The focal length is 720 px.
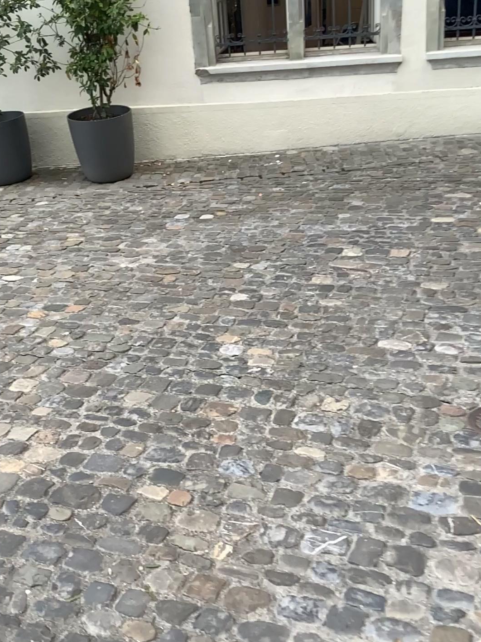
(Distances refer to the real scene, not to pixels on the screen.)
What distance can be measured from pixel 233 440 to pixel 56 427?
694 mm

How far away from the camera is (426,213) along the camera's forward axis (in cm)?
450

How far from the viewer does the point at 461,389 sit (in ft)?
8.67

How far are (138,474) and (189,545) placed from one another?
15.9 inches

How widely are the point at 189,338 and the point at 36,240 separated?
81.4 inches

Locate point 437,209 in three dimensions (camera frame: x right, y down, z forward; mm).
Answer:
(1239, -702, 4543)

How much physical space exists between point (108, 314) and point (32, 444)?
1.08 metres

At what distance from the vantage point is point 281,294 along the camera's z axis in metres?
3.58

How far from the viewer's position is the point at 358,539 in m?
2.03

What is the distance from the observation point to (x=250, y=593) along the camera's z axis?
74.8 inches

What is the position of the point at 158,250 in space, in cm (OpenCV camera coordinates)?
(-50, -43, 439)

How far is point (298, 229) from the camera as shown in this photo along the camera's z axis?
4441 millimetres

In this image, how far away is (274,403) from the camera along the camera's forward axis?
107 inches

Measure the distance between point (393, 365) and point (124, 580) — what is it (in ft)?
4.49

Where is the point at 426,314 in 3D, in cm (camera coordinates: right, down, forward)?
(83, -3, 322)

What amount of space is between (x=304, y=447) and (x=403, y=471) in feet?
1.13

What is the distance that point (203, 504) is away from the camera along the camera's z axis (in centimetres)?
224

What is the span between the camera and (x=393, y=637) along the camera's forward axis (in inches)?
68.1
